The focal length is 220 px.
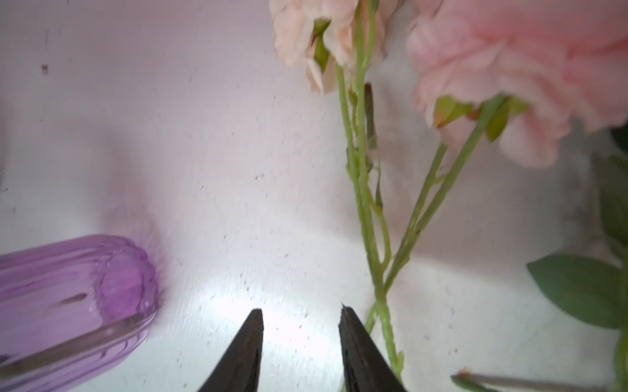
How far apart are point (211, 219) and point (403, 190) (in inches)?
6.08

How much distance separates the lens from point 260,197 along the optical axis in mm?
177

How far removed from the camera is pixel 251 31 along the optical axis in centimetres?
18.5

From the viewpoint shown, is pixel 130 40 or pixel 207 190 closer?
pixel 207 190

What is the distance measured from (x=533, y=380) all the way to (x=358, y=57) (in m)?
0.20

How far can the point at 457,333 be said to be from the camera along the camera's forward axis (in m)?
0.14

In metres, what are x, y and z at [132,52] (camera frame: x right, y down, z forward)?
(-0.173, -0.138, 0.225)

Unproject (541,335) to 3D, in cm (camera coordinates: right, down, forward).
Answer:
(13.8, 7.5, 12.5)

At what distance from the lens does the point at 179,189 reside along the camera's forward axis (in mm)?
201

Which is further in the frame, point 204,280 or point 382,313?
point 204,280

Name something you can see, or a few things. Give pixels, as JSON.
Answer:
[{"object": "rose stem", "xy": [368, 221]}]

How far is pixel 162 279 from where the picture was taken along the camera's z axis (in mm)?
204

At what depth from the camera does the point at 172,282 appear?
0.20m

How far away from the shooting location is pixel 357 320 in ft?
0.27

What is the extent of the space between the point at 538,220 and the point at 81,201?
0.39 m

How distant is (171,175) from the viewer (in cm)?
20.4

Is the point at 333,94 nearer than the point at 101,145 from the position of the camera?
Yes

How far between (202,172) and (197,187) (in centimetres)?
1.3
